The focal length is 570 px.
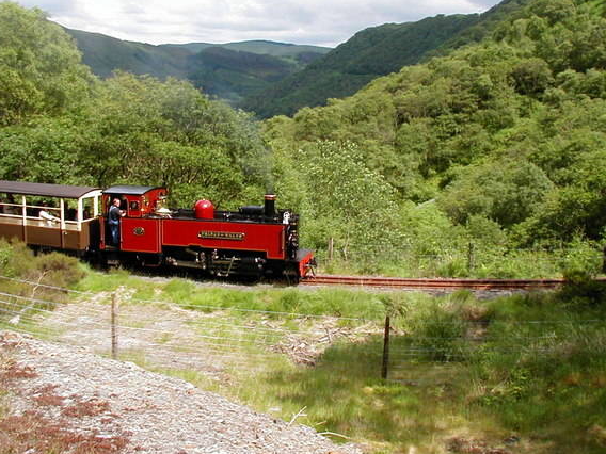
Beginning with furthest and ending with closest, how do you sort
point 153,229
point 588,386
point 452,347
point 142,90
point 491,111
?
point 491,111
point 142,90
point 153,229
point 452,347
point 588,386

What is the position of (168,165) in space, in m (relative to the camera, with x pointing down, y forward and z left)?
(-2.37, 21.87, 5.19)

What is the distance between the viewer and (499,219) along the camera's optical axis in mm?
31968

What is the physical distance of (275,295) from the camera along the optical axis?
14.2 metres

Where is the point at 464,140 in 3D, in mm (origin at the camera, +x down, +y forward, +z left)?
(-8435, 54364, -15681)

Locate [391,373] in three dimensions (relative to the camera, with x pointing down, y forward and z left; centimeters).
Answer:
(263, 1015, -158)

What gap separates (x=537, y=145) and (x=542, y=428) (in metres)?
41.5

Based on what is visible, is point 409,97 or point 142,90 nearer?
point 142,90

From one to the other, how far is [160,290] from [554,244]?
14.4 metres

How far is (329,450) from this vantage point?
6838 millimetres

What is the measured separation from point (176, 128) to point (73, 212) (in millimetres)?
6991

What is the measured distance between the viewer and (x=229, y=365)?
1045 centimetres

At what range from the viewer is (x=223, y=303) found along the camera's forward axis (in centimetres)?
1398

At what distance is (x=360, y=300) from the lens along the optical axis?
13660 millimetres

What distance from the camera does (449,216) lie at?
3486 centimetres

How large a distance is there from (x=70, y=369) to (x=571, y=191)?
2115cm

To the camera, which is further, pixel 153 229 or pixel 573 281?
pixel 153 229

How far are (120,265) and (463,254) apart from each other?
10.6m

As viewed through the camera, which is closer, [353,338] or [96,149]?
[353,338]

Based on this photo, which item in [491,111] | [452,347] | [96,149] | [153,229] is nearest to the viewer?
[452,347]

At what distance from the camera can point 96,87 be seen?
42.8 metres

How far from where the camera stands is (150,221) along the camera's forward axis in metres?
16.1

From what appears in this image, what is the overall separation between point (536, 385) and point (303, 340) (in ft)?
15.6
